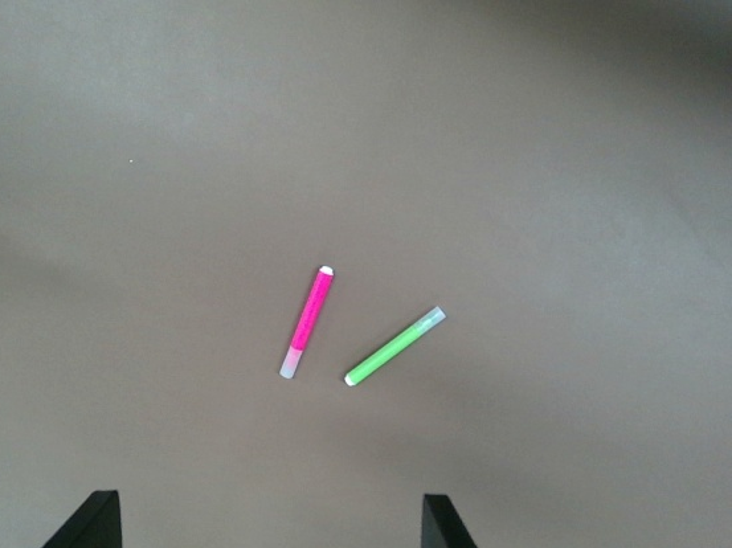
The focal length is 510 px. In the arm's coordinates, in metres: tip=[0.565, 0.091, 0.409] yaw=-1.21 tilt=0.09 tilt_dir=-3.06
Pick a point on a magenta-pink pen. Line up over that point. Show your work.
Magenta-pink pen: at (322, 285)
Going straight down, the gripper lands at: (307, 298)
Error right in the image ~ 0.016 m
Error up in the image ~ 0.015 m
Image right, in the arm's axes = (cos(yaw), sin(yaw)) = (cos(-1.21), sin(-1.21)) = (0.353, -0.936)
Image up, in the arm's axes = (-sin(yaw), cos(yaw)) = (0.936, 0.353)
Move = error right * image right + error up * image up = 0.016 * (0.353, -0.936) + 0.015 * (0.936, 0.353) = (0.020, -0.010) m
Target = tip + move = (0.565, 0.091) + (0.020, -0.010) = (0.585, 0.081) m
Length of the move = sqrt(0.020**2 + (-0.010)**2) = 0.022 m
Lined up before moving (within 0.02 m)? 0.022 >= 0.02, so no
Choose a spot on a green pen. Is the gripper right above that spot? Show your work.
Green pen: at (409, 336)
Going straight down, the gripper lands at: (307, 298)
Error right in the image ~ 0.112 m
Error up in the image ~ -0.043 m
Image right, in the arm's axes = (cos(yaw), sin(yaw)) = (cos(-1.21), sin(-1.21)) = (0.353, -0.936)
Image up, in the arm's axes = (-sin(yaw), cos(yaw)) = (0.936, 0.353)
Move = error right * image right + error up * image up = 0.112 * (0.353, -0.936) + (-0.043) * (0.936, 0.353) = (-0.001, -0.120) m
Target = tip + move = (0.565, 0.091) + (-0.001, -0.120) = (0.564, -0.029) m
Length of the move = sqrt((-0.001)**2 + (-0.120)**2) = 0.120 m
Lined up (within 0.02 m)? 0.120 >= 0.02, so no
